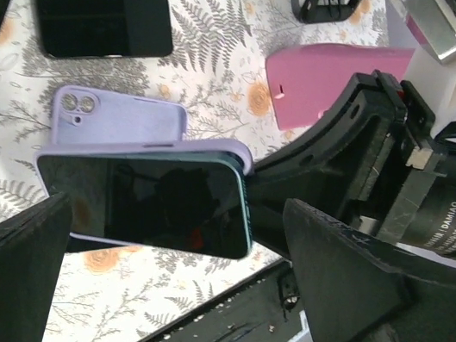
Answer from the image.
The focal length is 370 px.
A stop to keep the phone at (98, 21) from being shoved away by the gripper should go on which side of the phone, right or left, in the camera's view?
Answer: left
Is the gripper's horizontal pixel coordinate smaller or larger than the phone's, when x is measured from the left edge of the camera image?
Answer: larger
